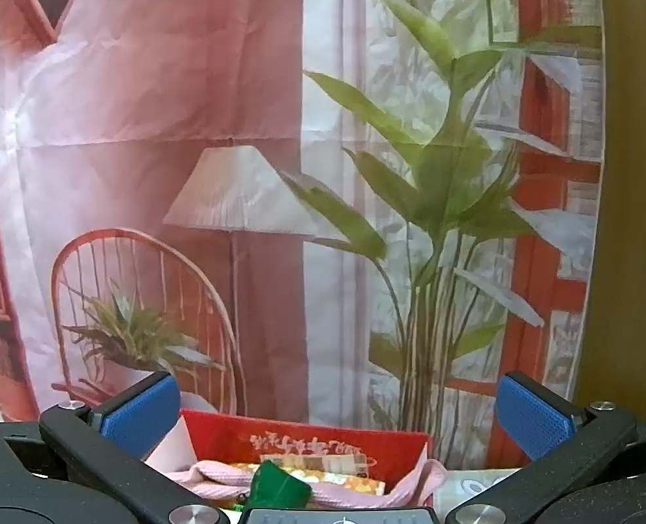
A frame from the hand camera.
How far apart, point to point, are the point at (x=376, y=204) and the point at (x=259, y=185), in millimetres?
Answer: approx 163 millimetres
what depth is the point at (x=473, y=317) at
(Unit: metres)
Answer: Somewhere near 0.627 metres.
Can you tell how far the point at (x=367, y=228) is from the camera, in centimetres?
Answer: 63.7 centimetres, roughly.
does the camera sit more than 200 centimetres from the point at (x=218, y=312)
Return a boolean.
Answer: False
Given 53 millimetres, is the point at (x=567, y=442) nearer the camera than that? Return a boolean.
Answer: False
